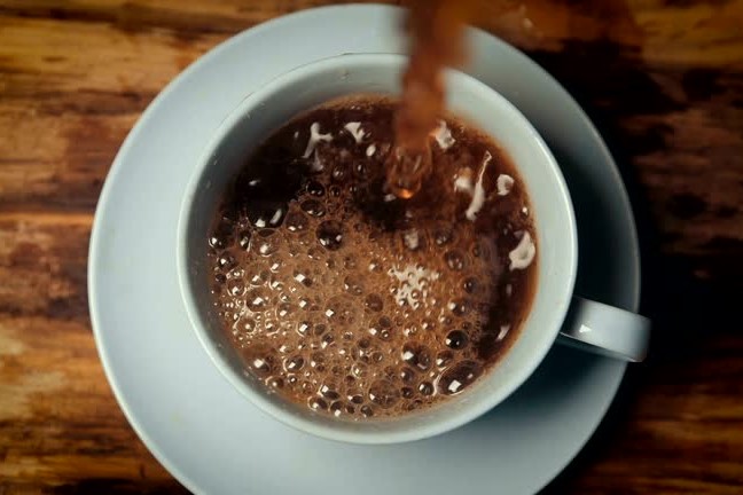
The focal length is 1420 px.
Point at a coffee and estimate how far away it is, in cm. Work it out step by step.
Pixel: (370, 264)
Endpoints: (210, 266), (536, 261)
Apparent size = √((536 - 210)² + (266 - 261)²) = 326 px
Actual size ≈ 8.2 cm
Depth = focal length · actual size / apparent size = 1420 · 8.2 / 326 = 35.7 cm
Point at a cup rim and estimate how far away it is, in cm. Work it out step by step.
Pixel: (249, 387)
Endpoints: (214, 130), (493, 405)
Apparent size = √((493 - 214)² + (405 - 130)²) = 392 px
Actual size ≈ 9.2 cm
Depth = focal length · actual size / apparent size = 1420 · 9.2 / 392 = 33.3 cm
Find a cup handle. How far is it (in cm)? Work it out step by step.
Pixel: (605, 330)
Endpoints: (565, 319), (648, 343)
Apparent size = √((648 - 565)² + (343 - 319)²) = 86 px
Actual size ≈ 2.0 cm
Depth = focal length · actual size / apparent size = 1420 · 2.0 / 86 = 33.0 cm
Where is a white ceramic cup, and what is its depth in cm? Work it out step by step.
Pixel: (546, 215)
Endpoints: (198, 164), (646, 343)
Apparent size = √((646 - 198)² + (343 - 164)²) = 482 px
Actual size ≈ 11.4 cm
Depth = focal length · actual size / apparent size = 1420 · 11.4 / 482 = 33.6 cm
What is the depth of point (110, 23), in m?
0.392
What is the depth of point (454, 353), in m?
0.358
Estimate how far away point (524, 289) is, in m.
0.355
